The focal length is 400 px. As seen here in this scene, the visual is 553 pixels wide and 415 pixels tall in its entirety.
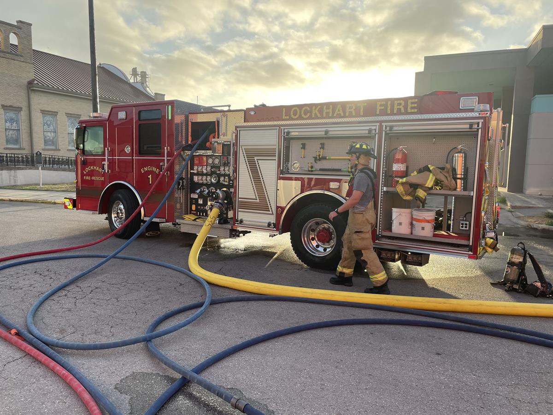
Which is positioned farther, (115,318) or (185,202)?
(185,202)

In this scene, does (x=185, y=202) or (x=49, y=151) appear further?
(x=49, y=151)

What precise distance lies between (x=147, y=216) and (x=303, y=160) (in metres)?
3.47

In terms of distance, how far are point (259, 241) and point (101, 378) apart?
564 cm

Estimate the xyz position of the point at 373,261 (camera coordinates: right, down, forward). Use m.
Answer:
(1.19, 0.66, 4.92)

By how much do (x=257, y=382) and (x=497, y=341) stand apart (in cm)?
232

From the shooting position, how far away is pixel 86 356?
10.9 feet

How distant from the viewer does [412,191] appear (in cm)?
525

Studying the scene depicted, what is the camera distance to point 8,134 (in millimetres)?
23641

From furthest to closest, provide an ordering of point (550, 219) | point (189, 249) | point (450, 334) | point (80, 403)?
point (550, 219) > point (189, 249) > point (450, 334) > point (80, 403)

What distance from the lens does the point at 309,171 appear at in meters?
6.19

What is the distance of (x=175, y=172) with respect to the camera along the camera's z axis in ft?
24.6

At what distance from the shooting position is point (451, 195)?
5102 mm

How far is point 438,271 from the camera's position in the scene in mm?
6285

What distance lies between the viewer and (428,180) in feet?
16.7

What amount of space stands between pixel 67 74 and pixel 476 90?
26.7 metres

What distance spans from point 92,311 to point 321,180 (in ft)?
11.4

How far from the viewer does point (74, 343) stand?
3.36 meters

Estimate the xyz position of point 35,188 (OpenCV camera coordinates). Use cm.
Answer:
(-1180, -91, 1970)

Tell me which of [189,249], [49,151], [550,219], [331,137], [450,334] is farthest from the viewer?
[49,151]

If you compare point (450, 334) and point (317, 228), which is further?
point (317, 228)

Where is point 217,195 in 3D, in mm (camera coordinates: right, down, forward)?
(-1051, -210, 7191)

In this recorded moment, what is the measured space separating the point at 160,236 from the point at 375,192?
503cm
